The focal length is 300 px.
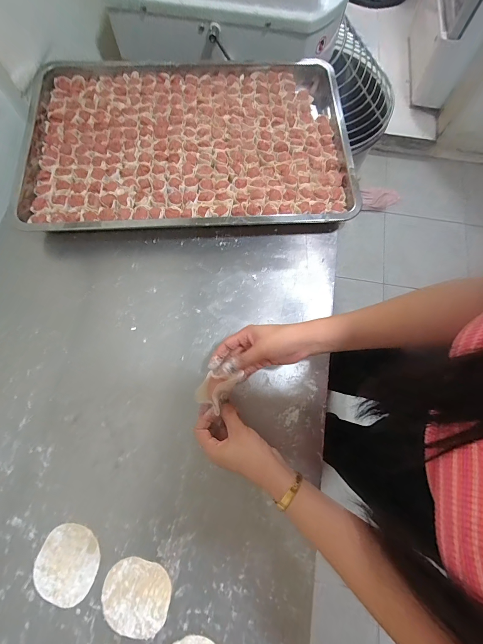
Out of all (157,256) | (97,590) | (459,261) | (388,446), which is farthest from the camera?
(459,261)

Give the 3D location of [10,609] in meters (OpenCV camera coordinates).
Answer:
(-0.290, 0.360, 0.377)

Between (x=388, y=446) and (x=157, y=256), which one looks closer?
(x=157, y=256)

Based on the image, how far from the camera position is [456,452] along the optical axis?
0.709ft

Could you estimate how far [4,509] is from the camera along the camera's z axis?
411 mm

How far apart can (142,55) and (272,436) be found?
0.91m

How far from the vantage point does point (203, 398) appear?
0.42m

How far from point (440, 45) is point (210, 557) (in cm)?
198.8

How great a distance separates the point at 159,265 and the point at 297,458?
38.5 centimetres

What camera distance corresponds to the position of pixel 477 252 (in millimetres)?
1455

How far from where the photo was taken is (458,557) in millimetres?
193

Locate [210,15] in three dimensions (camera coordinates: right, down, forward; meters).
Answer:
(-0.066, -0.640, 0.628)

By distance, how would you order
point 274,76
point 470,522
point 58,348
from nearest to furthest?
point 470,522, point 58,348, point 274,76

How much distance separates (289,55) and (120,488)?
94.3 centimetres

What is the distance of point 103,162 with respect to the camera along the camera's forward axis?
55.2 centimetres

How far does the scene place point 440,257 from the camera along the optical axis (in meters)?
1.47

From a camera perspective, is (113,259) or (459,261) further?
(459,261)

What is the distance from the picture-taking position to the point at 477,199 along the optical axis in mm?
1529

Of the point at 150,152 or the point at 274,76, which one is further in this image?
the point at 274,76

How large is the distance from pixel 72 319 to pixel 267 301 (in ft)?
1.06

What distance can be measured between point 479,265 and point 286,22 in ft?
4.47

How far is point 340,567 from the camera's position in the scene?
0.30 meters

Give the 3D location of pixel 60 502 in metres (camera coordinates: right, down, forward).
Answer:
(-0.250, 0.250, 0.416)
